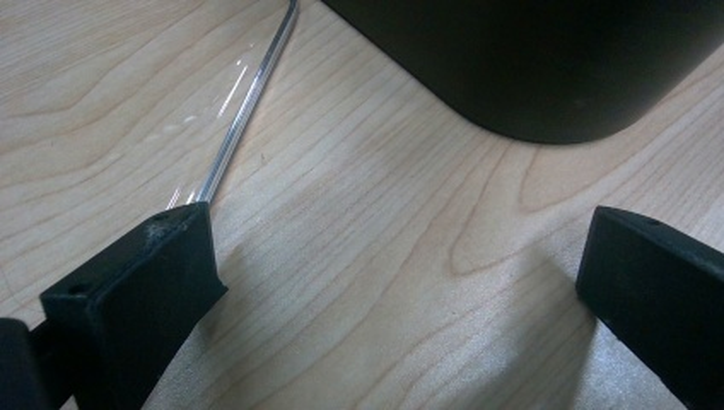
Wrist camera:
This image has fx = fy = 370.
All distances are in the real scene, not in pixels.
How far is the spot at pixel (19, 99) from the spot at pixel (683, 168)?
8.2 inches
Camera distance of the spot at pixel (683, 168)?
4.3 inches
distance from camera to the spot at pixel (19, 99)?
4.7 inches
